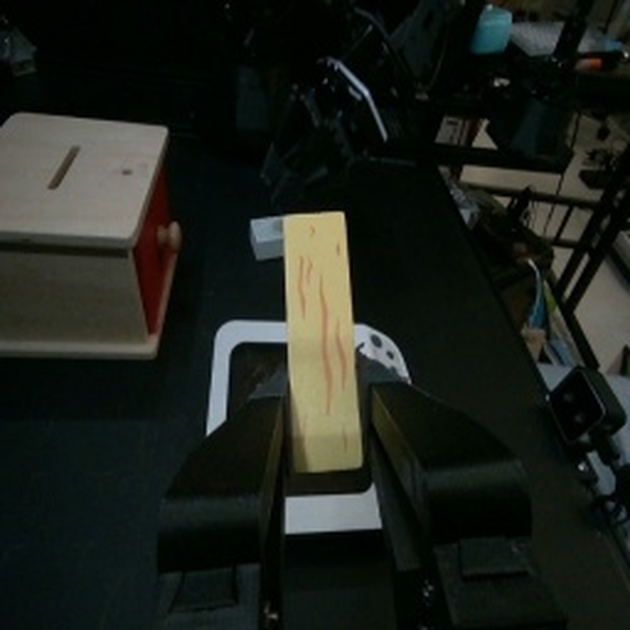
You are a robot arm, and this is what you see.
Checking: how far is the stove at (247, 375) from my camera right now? 32.9 cm
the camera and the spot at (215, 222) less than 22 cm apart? no
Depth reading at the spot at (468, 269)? 49.7 cm
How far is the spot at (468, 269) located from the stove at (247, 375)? 31.7 cm
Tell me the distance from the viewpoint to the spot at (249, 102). 55.5 cm
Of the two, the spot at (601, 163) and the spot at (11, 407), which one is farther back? the spot at (601, 163)
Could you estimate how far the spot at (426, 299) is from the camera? 45.4 cm
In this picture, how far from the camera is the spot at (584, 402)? 34.4 cm
